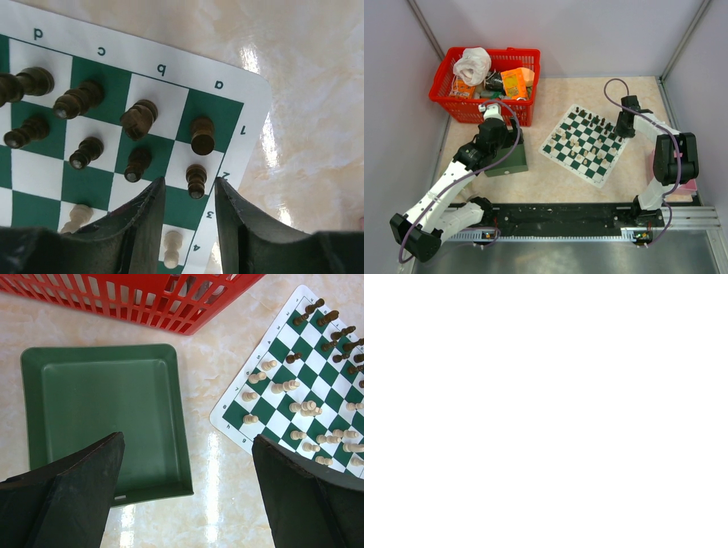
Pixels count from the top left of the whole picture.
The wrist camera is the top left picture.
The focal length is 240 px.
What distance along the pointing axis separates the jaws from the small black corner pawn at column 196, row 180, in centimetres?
0.7cm.
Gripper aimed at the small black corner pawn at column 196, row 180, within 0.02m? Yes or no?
Yes.
